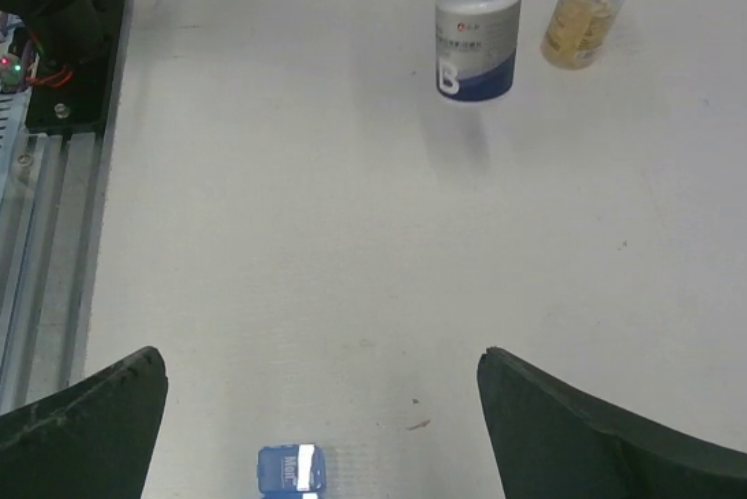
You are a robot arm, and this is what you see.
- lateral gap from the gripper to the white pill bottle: Right 0.089m
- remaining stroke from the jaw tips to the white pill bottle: 0.241m
